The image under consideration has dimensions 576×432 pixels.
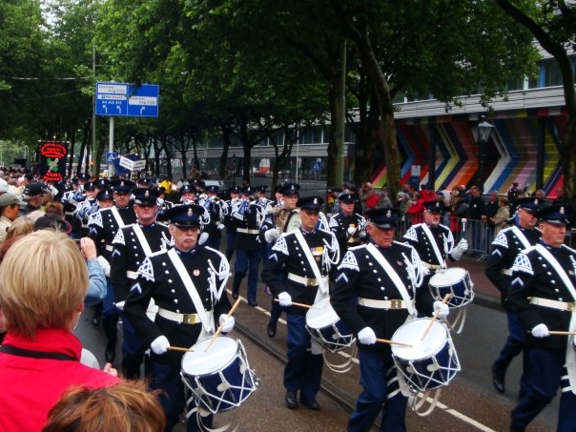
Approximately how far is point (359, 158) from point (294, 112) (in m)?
13.8

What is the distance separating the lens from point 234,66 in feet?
82.9

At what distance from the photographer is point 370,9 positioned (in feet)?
64.1

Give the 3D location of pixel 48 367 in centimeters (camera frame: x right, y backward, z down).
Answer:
(-77, -242, 49)

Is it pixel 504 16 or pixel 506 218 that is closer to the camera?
pixel 506 218

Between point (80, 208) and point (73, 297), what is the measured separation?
15288mm

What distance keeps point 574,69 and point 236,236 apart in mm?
32538

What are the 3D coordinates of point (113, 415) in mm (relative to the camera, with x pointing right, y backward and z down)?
(-402, -1758, 461)

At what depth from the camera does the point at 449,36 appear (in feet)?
85.0

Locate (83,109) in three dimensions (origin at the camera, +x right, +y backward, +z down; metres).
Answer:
(-13.44, -49.53, -7.03)

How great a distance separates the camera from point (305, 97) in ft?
107

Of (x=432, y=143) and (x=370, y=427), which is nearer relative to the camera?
(x=370, y=427)

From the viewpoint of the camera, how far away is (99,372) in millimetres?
2474

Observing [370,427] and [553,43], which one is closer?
[370,427]

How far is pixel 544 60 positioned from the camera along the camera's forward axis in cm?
4314

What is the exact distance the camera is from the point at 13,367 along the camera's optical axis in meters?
2.39

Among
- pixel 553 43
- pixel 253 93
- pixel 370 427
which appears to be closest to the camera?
pixel 370 427

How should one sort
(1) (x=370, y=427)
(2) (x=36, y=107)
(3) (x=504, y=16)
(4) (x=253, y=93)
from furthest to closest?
(2) (x=36, y=107), (4) (x=253, y=93), (3) (x=504, y=16), (1) (x=370, y=427)

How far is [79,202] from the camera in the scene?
63.1 feet

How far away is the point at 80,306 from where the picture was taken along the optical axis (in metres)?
2.62

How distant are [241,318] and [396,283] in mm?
6103

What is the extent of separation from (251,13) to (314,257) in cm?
1140

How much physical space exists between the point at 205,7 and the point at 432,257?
10.8 m
